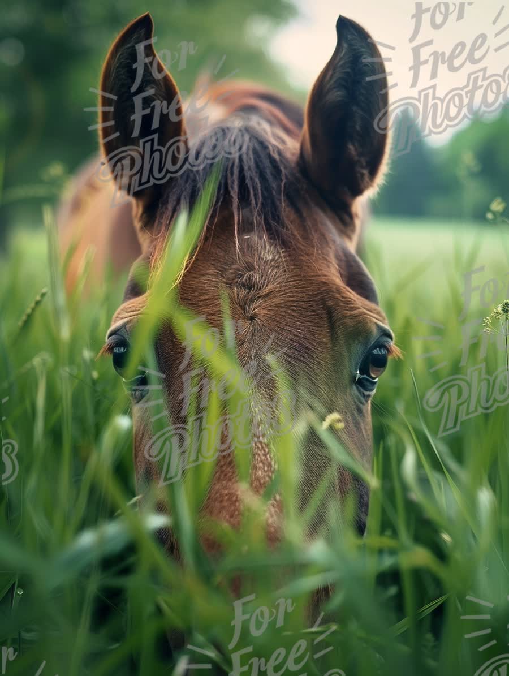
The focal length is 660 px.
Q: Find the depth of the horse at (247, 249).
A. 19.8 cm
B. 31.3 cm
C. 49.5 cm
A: C
